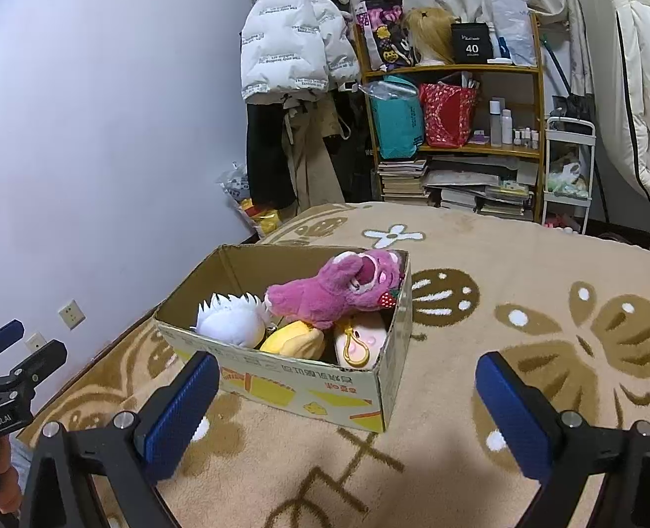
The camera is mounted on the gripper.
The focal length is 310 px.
Find a fleecy tan blanket and give the pixel.
=> (522,274)
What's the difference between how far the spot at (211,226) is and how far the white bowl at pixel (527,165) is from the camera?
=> no white bowl in view
